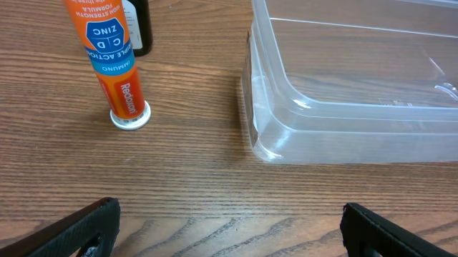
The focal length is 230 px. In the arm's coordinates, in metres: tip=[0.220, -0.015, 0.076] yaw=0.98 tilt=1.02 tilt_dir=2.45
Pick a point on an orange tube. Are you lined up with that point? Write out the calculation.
Orange tube: at (97, 16)
Spot straight below the gripper: (208, 238)
Error right in the picture ≈ -0.072 m
Error up in the picture ≈ 0.089 m
Picture right, in the arm's axes = (cos(yaw), sin(yaw)) = (cos(0.98), sin(0.98)) = (0.557, 0.830)
Picture up, in the arm's axes = (-sin(yaw), cos(yaw)) = (-0.830, 0.557)
Move = error right × picture right + error up × picture up = -0.072 × (0.557, 0.830) + 0.089 × (-0.830, 0.557) = (-0.114, -0.010) m
Target = tip + move = (0.220, -0.015) + (-0.114, -0.010) = (0.106, -0.025) m
Length of the move = √((-0.114)² + (-0.010)²) = 0.114 m
Lined up (within 0.02 m)? 0.114 ≥ 0.02, so no
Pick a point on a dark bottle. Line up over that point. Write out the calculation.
Dark bottle: at (142, 38)
Spot straight below the gripper: (208, 238)
Error right in the picture ≈ -0.079 m
Error up in the picture ≈ 0.179 m
Picture right, in the arm's axes = (cos(yaw), sin(yaw)) = (cos(0.98), sin(0.98)) = (0.557, 0.830)
Picture up, in the arm's axes = (-sin(yaw), cos(yaw)) = (-0.830, 0.557)
Move = error right × picture right + error up × picture up = -0.079 × (0.557, 0.830) + 0.179 × (-0.830, 0.557) = (-0.193, 0.034) m
Target = tip + move = (0.220, -0.015) + (-0.193, 0.034) = (0.027, 0.019) m
Length of the move = √((-0.193)² + 0.034²) = 0.196 m
Already lined up (within 0.02 m)? 0.196 ≥ 0.02, so no
